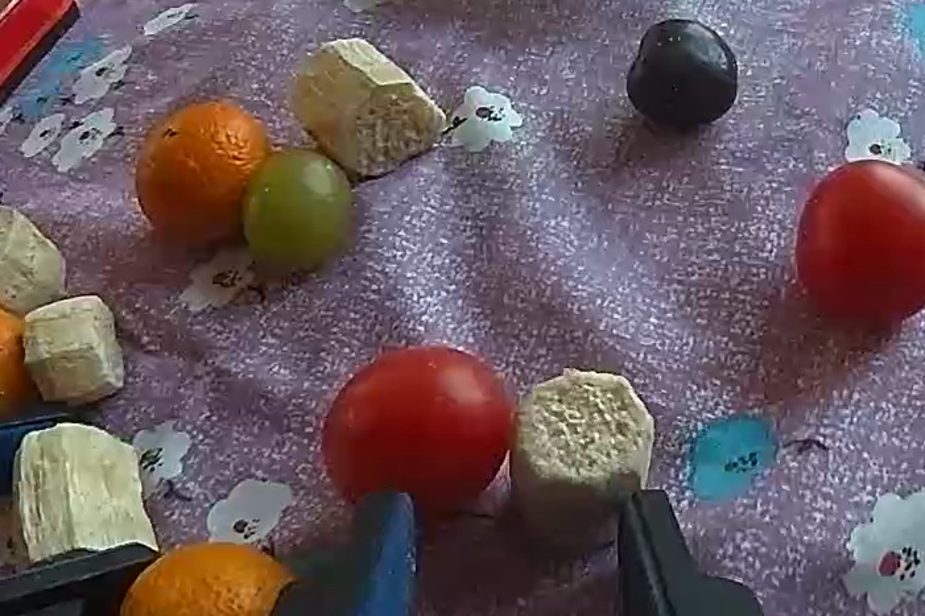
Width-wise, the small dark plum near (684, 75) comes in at 2.6 cm.
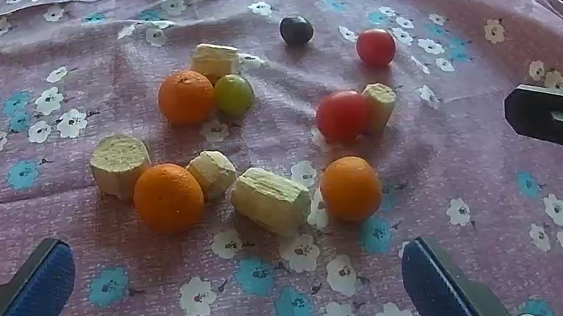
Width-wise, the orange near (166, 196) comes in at 3.5 cm.
